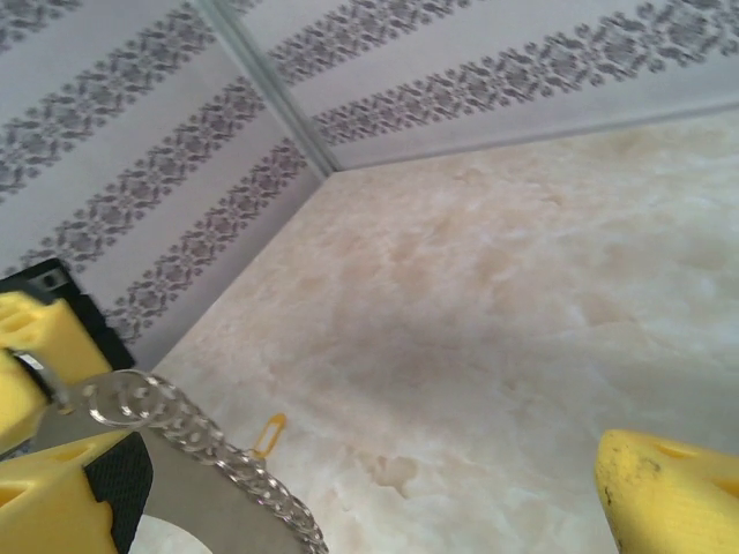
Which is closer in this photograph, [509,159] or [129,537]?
[129,537]

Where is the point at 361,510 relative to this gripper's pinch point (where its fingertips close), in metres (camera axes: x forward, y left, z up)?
(0.240, 0.006, -0.134)

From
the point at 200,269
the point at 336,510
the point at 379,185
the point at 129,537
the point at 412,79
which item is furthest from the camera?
the point at 200,269

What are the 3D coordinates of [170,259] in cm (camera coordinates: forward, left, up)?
(76.3, 33.6, 3.8)

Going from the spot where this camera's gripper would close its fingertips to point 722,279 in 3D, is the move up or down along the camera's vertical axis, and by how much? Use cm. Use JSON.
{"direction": "up", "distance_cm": 3.7}

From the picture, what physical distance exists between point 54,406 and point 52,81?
686 mm

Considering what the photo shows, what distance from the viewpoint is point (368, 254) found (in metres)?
0.59

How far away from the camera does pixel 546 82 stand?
0.54 m

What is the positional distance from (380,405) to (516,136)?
42.1 cm

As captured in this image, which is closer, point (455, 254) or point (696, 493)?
point (696, 493)

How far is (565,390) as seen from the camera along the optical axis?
0.31m

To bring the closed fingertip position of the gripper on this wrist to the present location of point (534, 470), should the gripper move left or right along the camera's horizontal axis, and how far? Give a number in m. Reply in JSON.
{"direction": "right", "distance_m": 0.104}

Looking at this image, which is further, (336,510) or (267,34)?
(267,34)

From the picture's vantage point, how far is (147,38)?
710 mm

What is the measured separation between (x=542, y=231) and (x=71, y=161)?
659 mm

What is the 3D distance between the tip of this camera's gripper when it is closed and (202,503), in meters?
0.12

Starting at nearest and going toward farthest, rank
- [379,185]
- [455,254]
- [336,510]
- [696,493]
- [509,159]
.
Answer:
[696,493] < [336,510] < [455,254] < [509,159] < [379,185]

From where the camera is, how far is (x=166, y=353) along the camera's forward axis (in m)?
0.72

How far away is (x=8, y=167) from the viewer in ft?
2.02

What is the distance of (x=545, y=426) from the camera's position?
303 mm

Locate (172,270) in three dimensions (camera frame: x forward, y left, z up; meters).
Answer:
(0.767, 0.334, 0.019)

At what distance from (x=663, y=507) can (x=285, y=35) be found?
32.30 inches

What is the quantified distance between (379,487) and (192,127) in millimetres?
674

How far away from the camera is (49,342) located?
152 millimetres

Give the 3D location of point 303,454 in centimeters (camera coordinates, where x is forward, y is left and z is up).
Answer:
(40.7, 6.0, -15.5)

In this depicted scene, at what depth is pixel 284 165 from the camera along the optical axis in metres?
0.89

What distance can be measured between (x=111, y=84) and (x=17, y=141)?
0.15m
